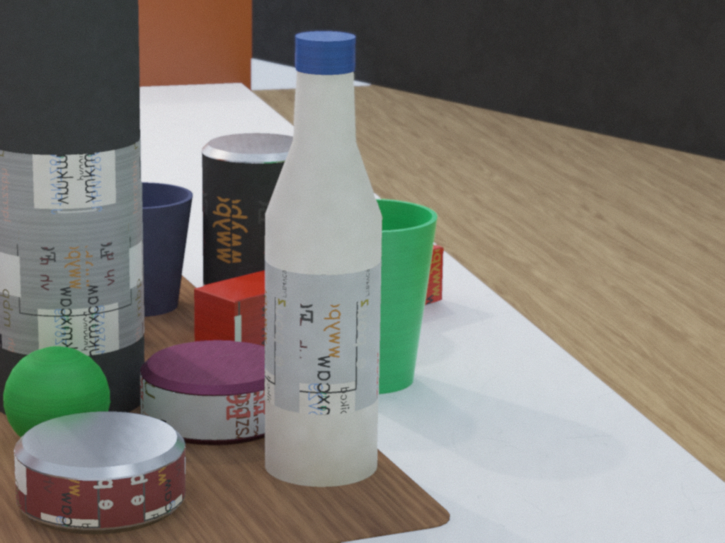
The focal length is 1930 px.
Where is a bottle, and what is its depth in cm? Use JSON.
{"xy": [322, 283], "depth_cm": 97.2}
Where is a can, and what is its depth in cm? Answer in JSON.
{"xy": [207, 391], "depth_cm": 104.5}
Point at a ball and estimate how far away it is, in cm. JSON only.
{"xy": [53, 387], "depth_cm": 101.5}
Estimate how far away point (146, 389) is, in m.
1.067
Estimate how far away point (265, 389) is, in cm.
101.3
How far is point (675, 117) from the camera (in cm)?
509.0
